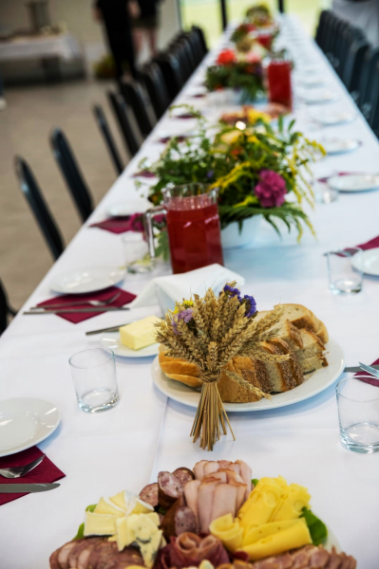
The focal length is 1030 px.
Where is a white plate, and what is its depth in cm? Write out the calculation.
Location: (274, 400)
Opposite edges: (162, 393), (339, 376)
Span in pixels = sqrt((339 - 162)^2 + (393 - 376)^2) = 178 px
Actual span: about 28.8 cm
Depth = focal length * actual span / span in pixels = 1030 * 28.8 / 178 = 166.7 cm
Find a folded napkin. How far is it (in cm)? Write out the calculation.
Location: (185, 286)
Opposite edges: (130, 303), (240, 275)
Span in pixels = sqrt((240 - 130)^2 + (303 - 275)^2) = 114 px
Actual span: about 21.4 cm
Depth = focal length * actual span / span in pixels = 1030 * 21.4 / 114 = 193.4 cm
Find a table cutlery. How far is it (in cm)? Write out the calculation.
Location: (78, 310)
Opposite edges: (23, 313), (129, 308)
Span in pixels = sqrt((129 - 23)^2 + (313 - 308)^2) = 106 px
Actual span: about 21.8 cm
Depth = focal length * actual span / span in pixels = 1030 * 21.8 / 106 = 211.8 cm
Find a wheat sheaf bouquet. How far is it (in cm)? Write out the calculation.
Location: (217, 346)
Opposite edges: (205, 447), (226, 284)
Span in pixels = sqrt((226 - 205)^2 + (447 - 284)^2) = 164 px
Actual span: about 24.0 cm
Depth = focal length * actual span / span in pixels = 1030 * 24.0 / 164 = 150.7 cm
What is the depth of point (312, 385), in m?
1.659
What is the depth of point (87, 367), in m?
1.698
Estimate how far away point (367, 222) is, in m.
2.412
